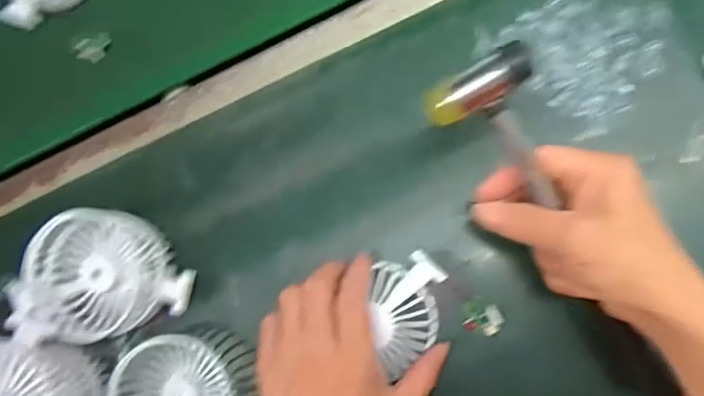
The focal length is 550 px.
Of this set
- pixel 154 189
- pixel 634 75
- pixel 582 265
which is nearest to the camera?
pixel 582 265

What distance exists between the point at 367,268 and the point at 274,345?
0.080m

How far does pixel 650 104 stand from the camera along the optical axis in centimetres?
39.1

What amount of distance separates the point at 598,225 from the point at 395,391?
0.533ft

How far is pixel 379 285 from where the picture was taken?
14.95 inches

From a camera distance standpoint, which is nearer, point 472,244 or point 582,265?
point 582,265

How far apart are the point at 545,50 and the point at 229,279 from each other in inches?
11.79

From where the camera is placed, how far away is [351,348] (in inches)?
13.21

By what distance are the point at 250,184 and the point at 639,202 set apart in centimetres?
28.6

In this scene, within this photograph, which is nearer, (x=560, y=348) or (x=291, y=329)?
(x=291, y=329)

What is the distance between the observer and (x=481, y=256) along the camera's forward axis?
0.433 metres

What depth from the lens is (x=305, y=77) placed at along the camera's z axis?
44.1 cm

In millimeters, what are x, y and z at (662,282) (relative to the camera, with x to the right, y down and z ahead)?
(160, 43, 268)

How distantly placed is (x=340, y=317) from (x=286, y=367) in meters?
0.046

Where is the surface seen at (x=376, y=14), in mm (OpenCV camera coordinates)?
(20, -143, 440)

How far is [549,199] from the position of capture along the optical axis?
31.2 cm

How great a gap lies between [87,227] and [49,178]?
87 mm

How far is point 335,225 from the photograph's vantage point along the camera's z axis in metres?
0.423

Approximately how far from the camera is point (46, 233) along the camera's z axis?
0.412 metres

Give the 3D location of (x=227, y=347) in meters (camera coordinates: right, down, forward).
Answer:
(-0.096, 0.117, 0.429)

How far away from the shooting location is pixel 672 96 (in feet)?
1.279

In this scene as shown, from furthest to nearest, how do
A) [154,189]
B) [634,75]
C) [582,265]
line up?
1. [154,189]
2. [634,75]
3. [582,265]

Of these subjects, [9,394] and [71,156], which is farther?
[71,156]
